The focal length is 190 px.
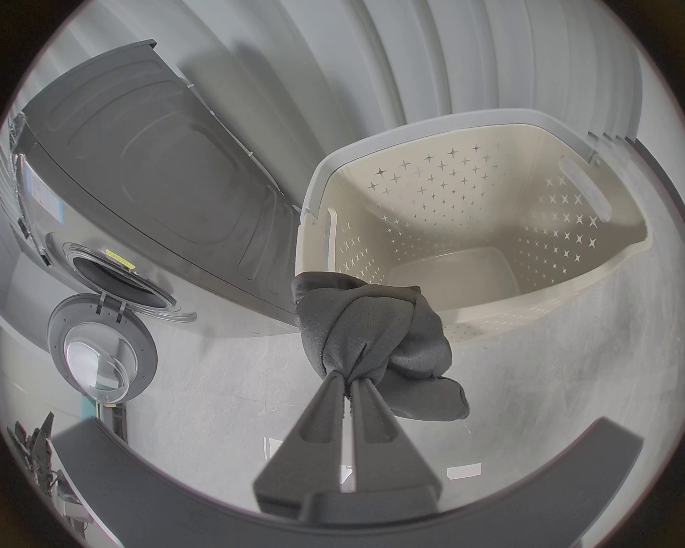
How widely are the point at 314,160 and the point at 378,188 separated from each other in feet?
1.570

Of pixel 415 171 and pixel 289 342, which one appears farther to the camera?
pixel 289 342

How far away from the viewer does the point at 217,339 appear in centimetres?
73.5

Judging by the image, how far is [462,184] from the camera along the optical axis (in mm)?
282

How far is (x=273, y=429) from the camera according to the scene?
448mm

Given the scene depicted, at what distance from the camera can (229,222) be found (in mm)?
342

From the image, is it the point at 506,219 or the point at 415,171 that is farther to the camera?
the point at 506,219

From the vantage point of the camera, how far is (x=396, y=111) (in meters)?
0.492

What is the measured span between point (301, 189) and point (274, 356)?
2.174ft

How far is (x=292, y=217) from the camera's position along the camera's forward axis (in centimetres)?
58.3

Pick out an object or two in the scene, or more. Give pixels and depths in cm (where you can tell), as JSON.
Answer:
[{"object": "laundry basket", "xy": [457, 124], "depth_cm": 20.0}, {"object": "dark garment", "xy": [371, 336]}]

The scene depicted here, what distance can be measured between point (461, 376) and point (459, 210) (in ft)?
1.189

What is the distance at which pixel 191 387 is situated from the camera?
0.681m

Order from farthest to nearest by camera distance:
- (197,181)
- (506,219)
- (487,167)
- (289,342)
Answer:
(289,342), (506,219), (197,181), (487,167)

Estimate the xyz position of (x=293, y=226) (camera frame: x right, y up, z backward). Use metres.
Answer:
(-0.159, 0.153, -0.574)

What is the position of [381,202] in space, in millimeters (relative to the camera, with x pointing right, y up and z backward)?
(74, 135, -336)

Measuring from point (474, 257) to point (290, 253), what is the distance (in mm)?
513

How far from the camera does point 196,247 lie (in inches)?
10.37
